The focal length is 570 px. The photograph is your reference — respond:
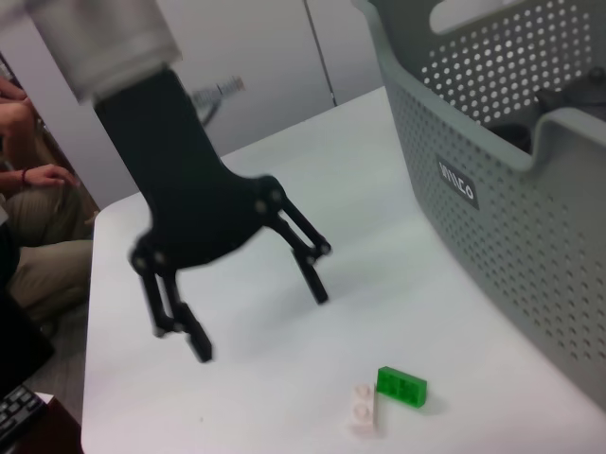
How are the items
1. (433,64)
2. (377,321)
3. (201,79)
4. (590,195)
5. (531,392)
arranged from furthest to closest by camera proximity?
(201,79), (433,64), (377,321), (531,392), (590,195)

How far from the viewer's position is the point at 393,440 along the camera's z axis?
353 mm

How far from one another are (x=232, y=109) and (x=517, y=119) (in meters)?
0.420

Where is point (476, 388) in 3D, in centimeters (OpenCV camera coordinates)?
(10.5, 9.9, 36.3)

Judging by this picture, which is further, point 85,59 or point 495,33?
point 495,33

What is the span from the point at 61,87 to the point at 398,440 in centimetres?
67.7

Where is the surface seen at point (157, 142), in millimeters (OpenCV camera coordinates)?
(-87, -51, 332)

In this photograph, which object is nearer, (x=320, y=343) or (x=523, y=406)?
(x=523, y=406)

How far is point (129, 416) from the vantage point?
17.23 inches

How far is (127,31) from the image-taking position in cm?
30.2

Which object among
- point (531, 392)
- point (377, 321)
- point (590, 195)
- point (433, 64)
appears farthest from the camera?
point (433, 64)

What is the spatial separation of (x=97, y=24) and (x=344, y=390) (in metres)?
0.271

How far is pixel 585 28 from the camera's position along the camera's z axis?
0.525 m

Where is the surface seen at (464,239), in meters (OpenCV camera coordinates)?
(0.109, 0.007, 0.404)

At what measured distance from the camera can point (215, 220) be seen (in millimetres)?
357

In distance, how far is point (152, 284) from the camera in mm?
373

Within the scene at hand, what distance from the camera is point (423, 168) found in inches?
17.16

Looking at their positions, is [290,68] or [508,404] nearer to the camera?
[508,404]

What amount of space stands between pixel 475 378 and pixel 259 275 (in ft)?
0.728

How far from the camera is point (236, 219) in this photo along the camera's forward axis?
1.188ft

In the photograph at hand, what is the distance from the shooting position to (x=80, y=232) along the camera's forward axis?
2.095 m

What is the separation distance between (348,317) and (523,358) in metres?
0.131

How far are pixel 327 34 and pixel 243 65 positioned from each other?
12.2 centimetres
